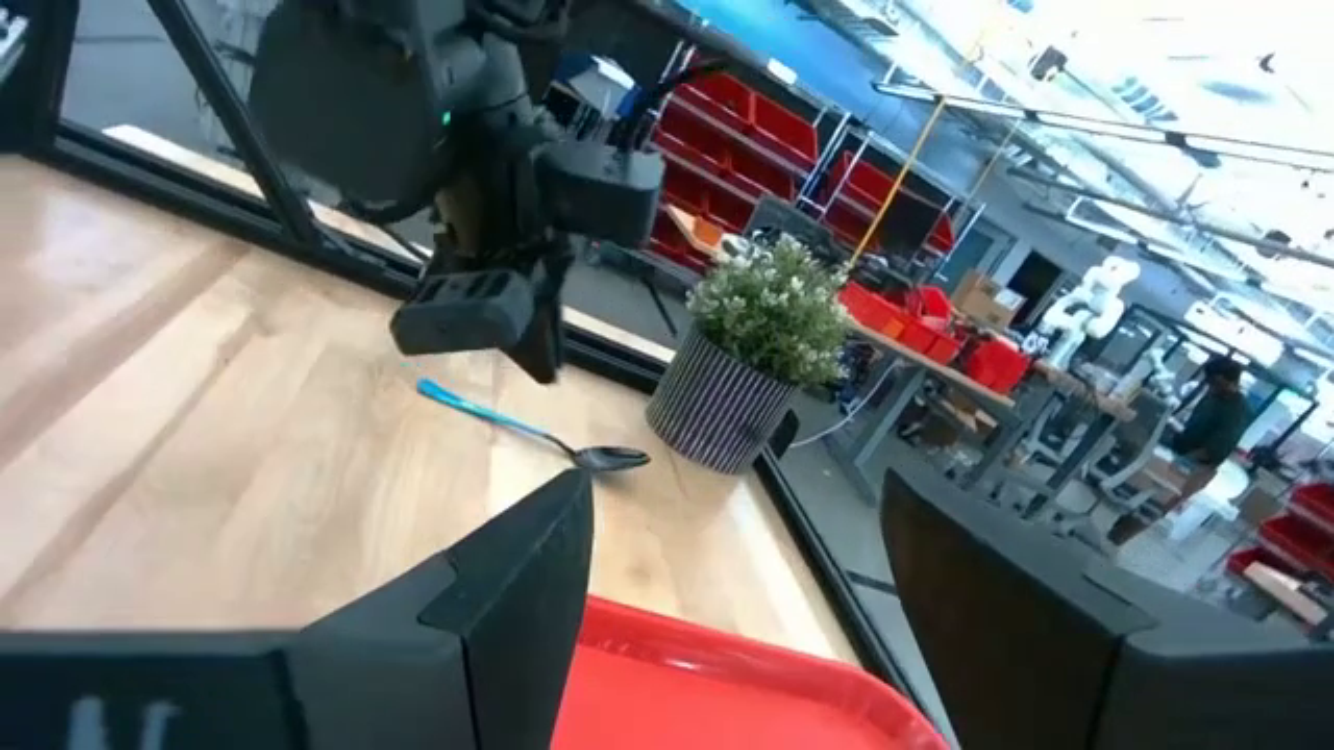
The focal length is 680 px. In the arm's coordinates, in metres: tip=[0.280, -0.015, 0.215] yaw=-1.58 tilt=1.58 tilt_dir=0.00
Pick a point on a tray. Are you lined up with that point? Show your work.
Tray: pixel (678, 686)
Where the gripper would land if lowered vertically: below the image
Offset right in the image ~ 0.106 m
Offset up in the image ~ 0.205 m
Image right, in the arm's axes = (cos(yaw), sin(yaw)) = (cos(-1.58), sin(-1.58)) = (-0.009, -1.000)
Image up, in the arm's axes = (-sin(yaw), cos(yaw)) = (1.000, -0.009)
Move = offset right * image right + offset up * image up = 0.106 * (-0.009, -1.000) + 0.205 * (1.000, -0.009) = (0.204, -0.108) m
New position = tip + move = (0.280, -0.015) + (0.204, -0.108) = (0.484, -0.123) m
Distance to move = sqrt(0.204**2 + (-0.108)**2) = 0.231 m
Lined up (within 0.02 m)? 0.231 >= 0.02, so no
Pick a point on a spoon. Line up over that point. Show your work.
Spoon: pixel (605, 455)
Where the gripper would land if lowered vertically: below the image
Offset right in the image ~ 0.031 m
Offset up in the image ~ 0.395 m
Image right, in the arm's axes = (cos(yaw), sin(yaw)) = (cos(-1.58), sin(-1.58)) = (-0.009, -1.000)
Image up, in the arm's axes = (-sin(yaw), cos(yaw)) = (1.000, -0.009)
Move = offset right * image right + offset up * image up = 0.031 * (-0.009, -1.000) + 0.395 * (1.000, -0.009) = (0.395, -0.035) m
New position = tip + move = (0.280, -0.015) + (0.395, -0.035) = (0.675, -0.050) m
Distance to move = sqrt(0.395**2 + (-0.035)**2) = 0.397 m
Already lined up (within 0.02 m)? 0.397 >= 0.02, so no
